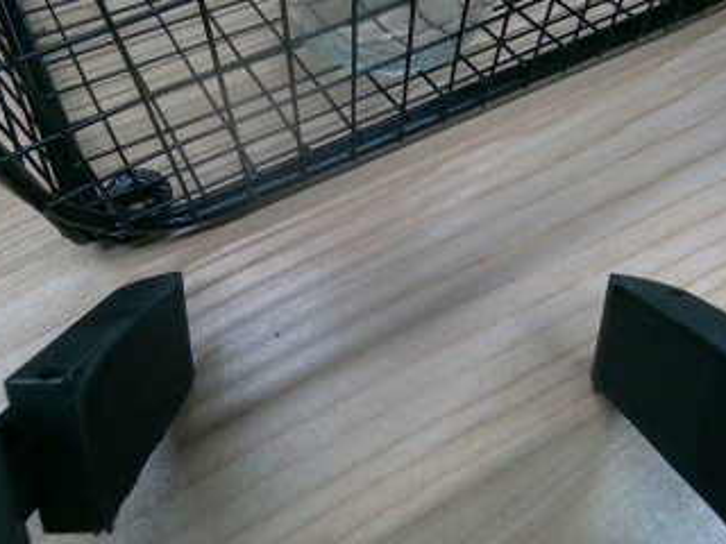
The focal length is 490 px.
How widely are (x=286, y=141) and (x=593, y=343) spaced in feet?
0.283

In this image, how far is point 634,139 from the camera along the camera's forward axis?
133mm

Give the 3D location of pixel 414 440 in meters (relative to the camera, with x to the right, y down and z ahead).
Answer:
(0.010, 0.033, 0.095)

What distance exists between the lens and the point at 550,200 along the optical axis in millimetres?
123

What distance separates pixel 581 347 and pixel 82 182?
11.9 cm

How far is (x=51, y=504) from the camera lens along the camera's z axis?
0.059 m

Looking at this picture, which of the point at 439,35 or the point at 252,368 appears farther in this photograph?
the point at 439,35

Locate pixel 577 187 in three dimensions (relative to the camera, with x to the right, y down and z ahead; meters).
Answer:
(0.054, -0.021, 0.125)

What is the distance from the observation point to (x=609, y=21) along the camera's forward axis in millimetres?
153

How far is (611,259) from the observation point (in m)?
0.116

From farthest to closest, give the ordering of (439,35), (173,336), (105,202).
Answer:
(439,35), (105,202), (173,336)

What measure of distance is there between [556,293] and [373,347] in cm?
4.3

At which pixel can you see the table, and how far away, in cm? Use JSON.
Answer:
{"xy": [429, 252], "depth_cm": 11.5}

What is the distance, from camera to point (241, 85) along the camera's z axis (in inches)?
5.25

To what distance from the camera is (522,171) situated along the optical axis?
0.416 ft

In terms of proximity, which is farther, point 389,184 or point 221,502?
point 389,184

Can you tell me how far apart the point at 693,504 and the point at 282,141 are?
4.59 inches

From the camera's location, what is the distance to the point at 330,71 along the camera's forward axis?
133 mm
